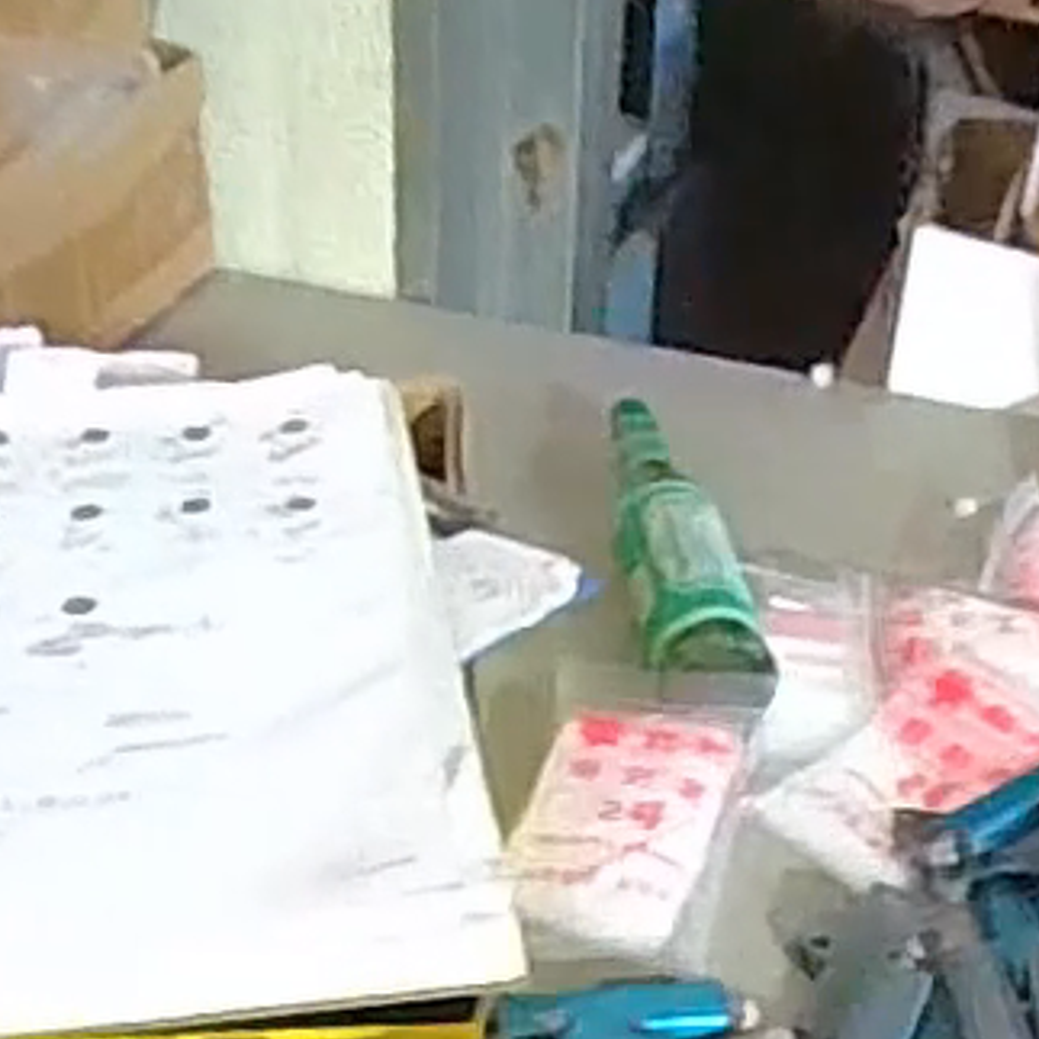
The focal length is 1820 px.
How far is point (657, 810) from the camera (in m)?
0.66
